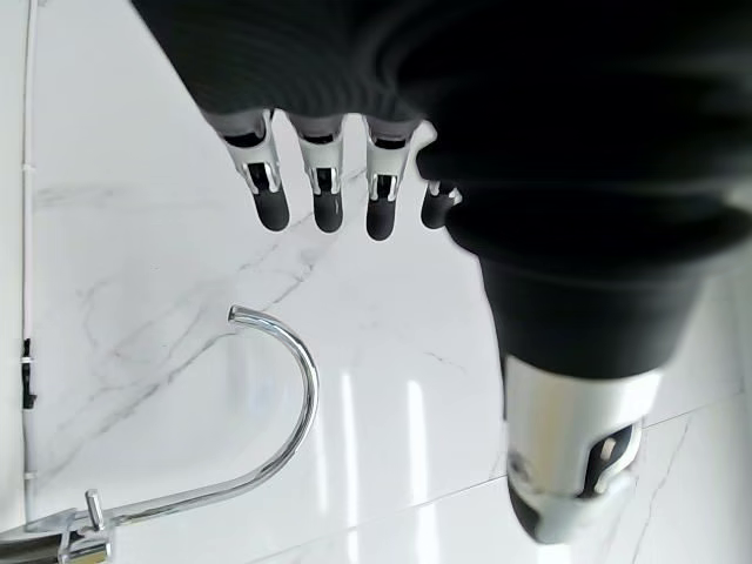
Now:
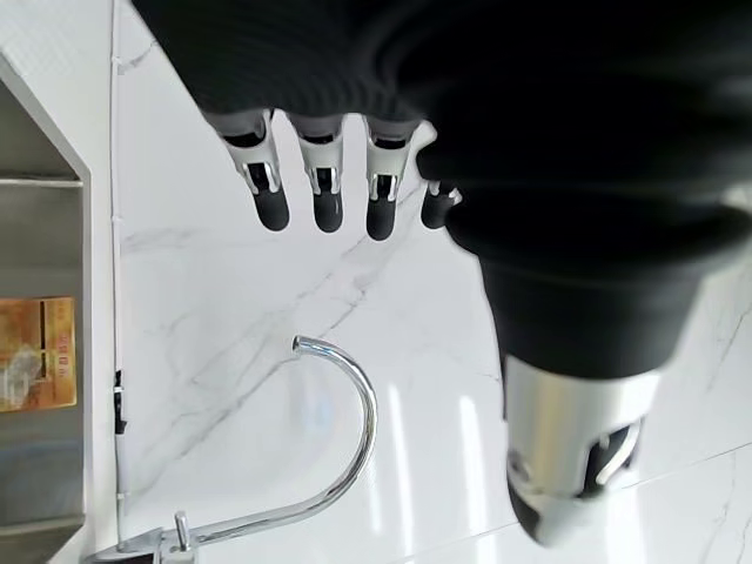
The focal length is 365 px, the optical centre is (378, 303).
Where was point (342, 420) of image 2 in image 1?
[283, 397]
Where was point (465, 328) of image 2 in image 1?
[413, 308]
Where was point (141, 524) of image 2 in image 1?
[53, 505]
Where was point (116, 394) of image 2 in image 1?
[25, 365]
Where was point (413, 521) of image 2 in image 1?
[352, 497]
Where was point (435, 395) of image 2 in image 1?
[380, 373]
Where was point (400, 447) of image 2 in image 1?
[342, 424]
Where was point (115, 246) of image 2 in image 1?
[26, 199]
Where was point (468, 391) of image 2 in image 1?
[416, 371]
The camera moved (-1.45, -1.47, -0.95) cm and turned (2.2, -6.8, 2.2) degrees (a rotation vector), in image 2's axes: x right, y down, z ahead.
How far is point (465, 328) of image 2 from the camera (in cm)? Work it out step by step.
In image 1: (413, 308)
Lens distortion: small
Corrected for the turn = (413, 308) rotated by (-2.2, 6.8, -2.2) degrees = (458, 320)
Shift in y = 320 - 328 = -8 px, too small to triangulate
Depth ≈ 65.5 cm
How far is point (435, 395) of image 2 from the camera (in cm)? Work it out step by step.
In image 1: (380, 373)
Lens distortion: small
Corrected for the turn = (380, 373) rotated by (-2.2, 6.8, -2.2) degrees = (427, 387)
Shift in x = 427 - 435 = -8 px, too small to triangulate
Depth ≈ 61.8 cm
